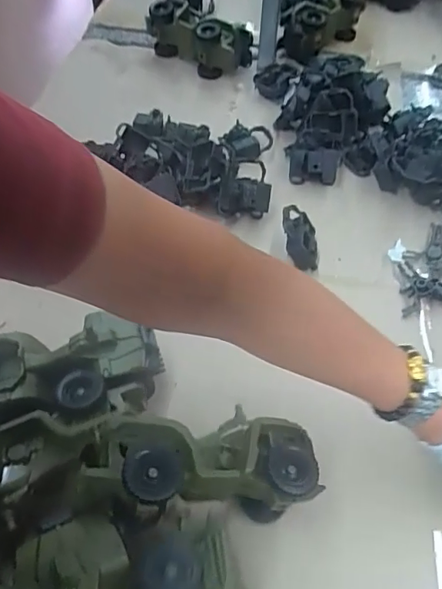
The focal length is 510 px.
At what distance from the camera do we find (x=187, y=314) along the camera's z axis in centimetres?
31.3

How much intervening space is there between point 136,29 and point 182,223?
0.82 meters

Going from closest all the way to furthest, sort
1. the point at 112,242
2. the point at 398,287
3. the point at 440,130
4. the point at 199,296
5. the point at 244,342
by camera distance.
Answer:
the point at 112,242
the point at 199,296
the point at 244,342
the point at 398,287
the point at 440,130

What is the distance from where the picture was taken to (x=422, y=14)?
3.604 feet

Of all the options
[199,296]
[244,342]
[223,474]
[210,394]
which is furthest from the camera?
[210,394]

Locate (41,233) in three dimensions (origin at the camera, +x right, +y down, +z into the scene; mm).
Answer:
(-82, -27, 237)

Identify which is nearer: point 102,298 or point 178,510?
point 102,298

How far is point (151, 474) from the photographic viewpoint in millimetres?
363

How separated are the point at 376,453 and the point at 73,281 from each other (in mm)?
346

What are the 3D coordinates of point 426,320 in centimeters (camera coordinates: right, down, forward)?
(24.6, 3.2, 59.9)

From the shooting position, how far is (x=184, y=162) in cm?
70.3

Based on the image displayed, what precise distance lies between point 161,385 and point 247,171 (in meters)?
0.32

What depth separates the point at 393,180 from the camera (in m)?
0.73

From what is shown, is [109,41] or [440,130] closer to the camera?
[440,130]

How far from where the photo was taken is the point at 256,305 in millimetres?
317

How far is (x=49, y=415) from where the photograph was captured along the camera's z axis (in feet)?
1.39

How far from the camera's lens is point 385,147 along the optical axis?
2.454 ft

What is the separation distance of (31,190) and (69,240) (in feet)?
0.09

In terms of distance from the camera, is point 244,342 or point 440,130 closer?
point 244,342

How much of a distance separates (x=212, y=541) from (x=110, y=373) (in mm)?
178

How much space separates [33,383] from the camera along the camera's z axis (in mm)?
461

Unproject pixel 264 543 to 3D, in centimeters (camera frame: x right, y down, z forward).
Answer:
(3.8, 21.7, 42.4)

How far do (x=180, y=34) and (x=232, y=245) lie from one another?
28.32 inches
